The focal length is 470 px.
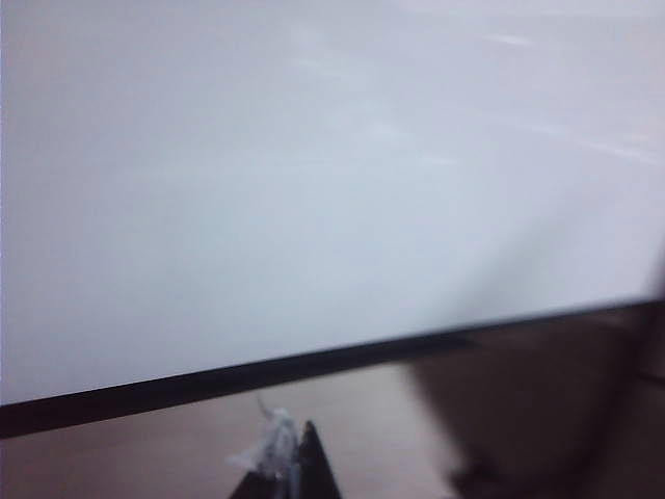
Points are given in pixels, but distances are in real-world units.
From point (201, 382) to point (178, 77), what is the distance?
10.98 inches

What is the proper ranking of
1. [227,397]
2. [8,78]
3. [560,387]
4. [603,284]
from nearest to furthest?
[8,78] → [227,397] → [603,284] → [560,387]

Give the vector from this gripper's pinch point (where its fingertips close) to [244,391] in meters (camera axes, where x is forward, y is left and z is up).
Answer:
(0.366, 0.085, -0.099)

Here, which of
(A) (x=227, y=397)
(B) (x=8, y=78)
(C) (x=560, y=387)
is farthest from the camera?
(C) (x=560, y=387)

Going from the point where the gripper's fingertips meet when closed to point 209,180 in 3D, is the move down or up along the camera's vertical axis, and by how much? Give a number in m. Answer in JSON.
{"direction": "up", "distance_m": 0.097}

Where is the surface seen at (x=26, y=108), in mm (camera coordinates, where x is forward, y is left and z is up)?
(339, 225, 102)

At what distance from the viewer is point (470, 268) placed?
0.535m

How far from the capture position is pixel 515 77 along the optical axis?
0.449 m

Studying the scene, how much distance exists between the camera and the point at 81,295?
1.320 feet

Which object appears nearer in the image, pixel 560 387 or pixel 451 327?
pixel 451 327

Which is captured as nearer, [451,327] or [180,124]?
[180,124]

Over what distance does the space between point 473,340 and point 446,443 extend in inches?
30.33

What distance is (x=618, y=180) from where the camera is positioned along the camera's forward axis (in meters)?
0.552

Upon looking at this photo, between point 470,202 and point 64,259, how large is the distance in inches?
14.99

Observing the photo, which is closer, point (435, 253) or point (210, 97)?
point (210, 97)

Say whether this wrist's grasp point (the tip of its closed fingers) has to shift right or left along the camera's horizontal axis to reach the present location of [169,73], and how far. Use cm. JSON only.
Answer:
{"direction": "left", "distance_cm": 11.9}

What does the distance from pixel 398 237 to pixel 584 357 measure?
1.286 m

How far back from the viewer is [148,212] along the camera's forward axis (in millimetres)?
393

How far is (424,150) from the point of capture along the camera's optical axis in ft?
1.480

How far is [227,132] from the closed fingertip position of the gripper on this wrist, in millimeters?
331

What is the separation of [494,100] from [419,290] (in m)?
0.209

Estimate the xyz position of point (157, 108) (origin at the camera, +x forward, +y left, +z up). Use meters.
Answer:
(0.363, 0.141, 0.109)

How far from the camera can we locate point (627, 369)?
73.1 centimetres

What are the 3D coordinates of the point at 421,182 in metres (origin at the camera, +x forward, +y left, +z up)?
(0.465, -0.079, 0.067)

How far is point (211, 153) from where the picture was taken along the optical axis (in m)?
0.389

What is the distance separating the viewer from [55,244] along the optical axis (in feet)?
1.248

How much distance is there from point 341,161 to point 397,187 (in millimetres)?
66
